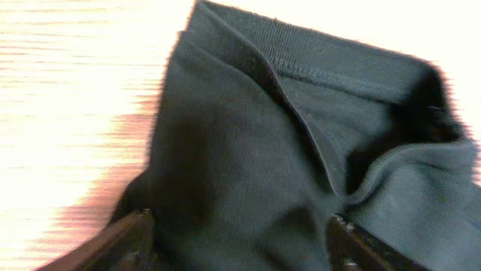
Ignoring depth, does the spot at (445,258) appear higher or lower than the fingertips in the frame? lower
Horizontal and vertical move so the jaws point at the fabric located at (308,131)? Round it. 3 cm to the right; 2 cm up
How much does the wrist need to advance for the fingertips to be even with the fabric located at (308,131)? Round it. 4 cm
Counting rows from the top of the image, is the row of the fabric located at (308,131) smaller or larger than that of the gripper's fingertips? smaller
